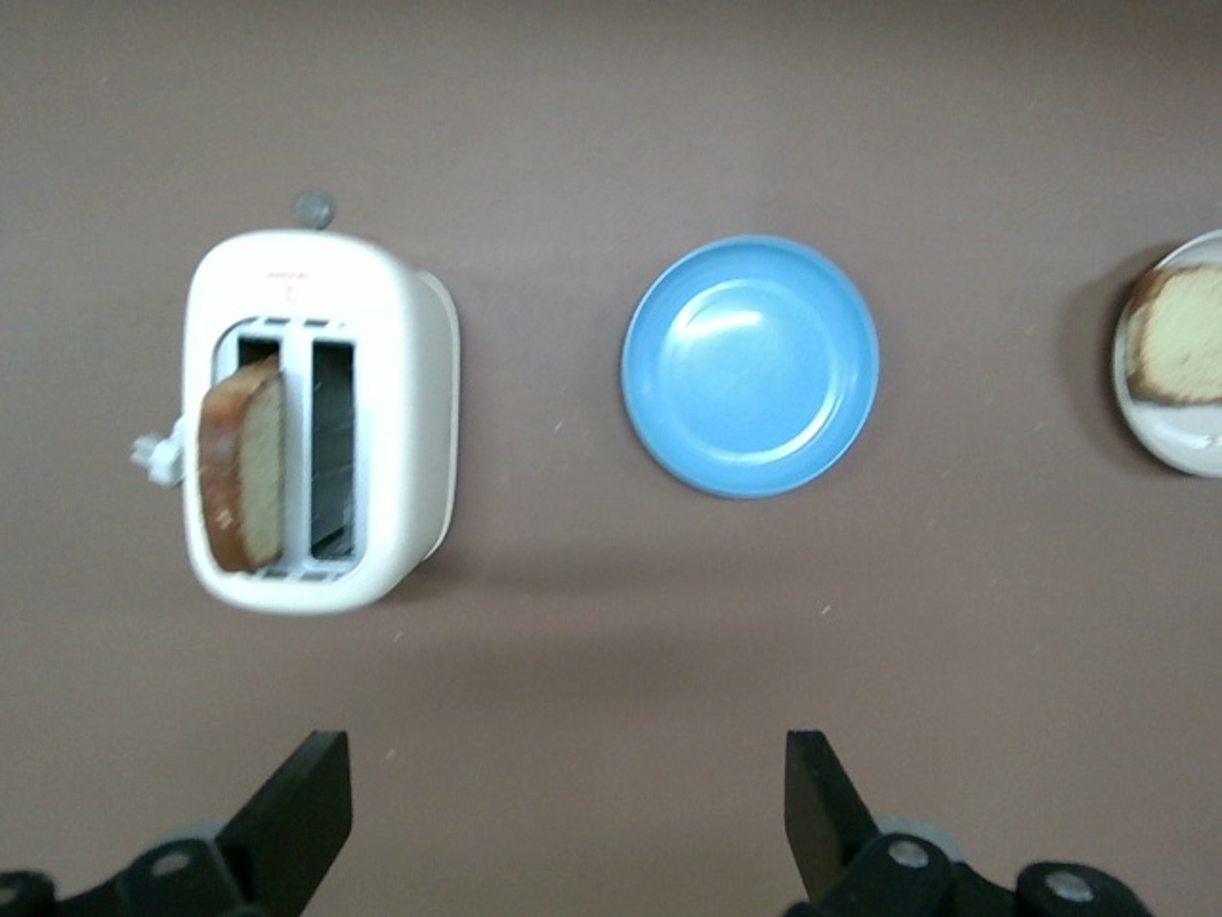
Edge to edge, how wide is the blue plate near (749, 371)? Report lengths in millimeters. Answer: 200 mm
